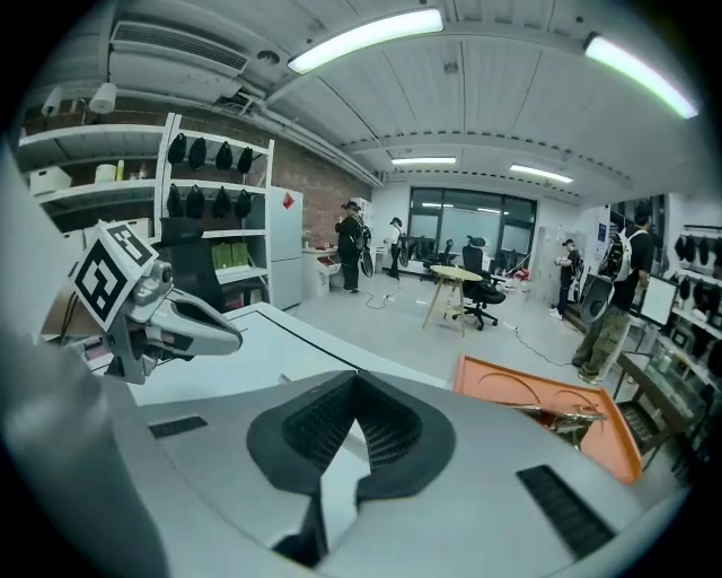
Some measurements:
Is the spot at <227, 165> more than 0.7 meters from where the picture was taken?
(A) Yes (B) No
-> A
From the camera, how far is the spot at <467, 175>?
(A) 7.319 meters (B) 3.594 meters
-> B
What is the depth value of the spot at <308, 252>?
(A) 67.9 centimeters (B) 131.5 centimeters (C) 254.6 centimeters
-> C
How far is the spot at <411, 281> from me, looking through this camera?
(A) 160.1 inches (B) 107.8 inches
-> A
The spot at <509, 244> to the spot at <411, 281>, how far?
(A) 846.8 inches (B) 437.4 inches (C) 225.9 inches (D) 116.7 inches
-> D
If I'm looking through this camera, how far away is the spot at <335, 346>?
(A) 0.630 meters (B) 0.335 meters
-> B
